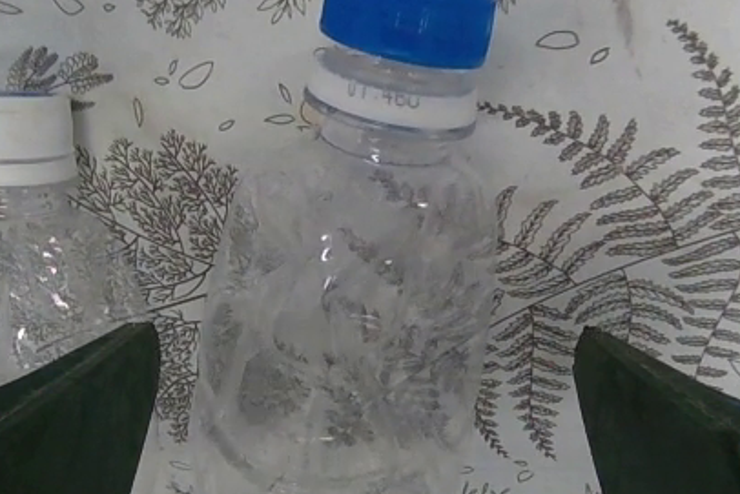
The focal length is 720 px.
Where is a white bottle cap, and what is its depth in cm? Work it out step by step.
Position in the image: (6, 141)
Opposite edges: (8, 92), (8, 185)
Apparent size = 185 − 92 = 93 px
Real size ≈ 2.2 cm
Depth = focal length × real size / apparent size = 720 × 2.2 / 93 = 17.0 cm
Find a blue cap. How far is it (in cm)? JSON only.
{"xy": [394, 10], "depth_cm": 11.7}
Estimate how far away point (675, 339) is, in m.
0.17
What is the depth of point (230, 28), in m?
0.17
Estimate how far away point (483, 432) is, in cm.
19.6
